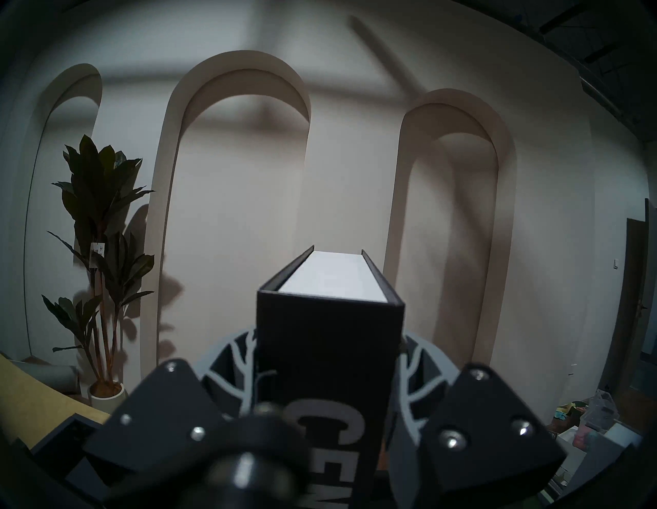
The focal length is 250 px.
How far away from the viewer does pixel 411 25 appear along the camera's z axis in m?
1.292

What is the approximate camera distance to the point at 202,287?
57.56 inches

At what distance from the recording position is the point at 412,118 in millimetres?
1512

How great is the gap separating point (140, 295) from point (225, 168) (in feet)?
2.775

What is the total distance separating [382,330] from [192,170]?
1.661 metres

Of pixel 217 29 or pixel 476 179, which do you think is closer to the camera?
pixel 217 29

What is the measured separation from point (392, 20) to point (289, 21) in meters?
0.628

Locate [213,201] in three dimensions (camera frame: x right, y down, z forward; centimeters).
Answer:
(-66.0, -32.3, 144.3)

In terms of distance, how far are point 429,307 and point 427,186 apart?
778 mm

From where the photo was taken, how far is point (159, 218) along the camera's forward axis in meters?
1.348

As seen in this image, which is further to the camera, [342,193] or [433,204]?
[433,204]

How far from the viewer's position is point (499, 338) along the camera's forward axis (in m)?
1.410

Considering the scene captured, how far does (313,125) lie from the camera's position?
1.279 meters

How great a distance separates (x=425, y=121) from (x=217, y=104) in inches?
51.60

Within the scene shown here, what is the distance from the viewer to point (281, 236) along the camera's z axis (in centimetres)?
147.6

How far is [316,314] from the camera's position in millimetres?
80

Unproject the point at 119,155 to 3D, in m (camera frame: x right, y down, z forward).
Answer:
(-1.107, -0.542, 1.171)

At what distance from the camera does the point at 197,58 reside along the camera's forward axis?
1.207 m

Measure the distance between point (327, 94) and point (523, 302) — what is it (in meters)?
1.695

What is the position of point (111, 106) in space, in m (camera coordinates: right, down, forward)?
(-1.242, -0.870, 1.172)

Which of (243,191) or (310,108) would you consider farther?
(243,191)
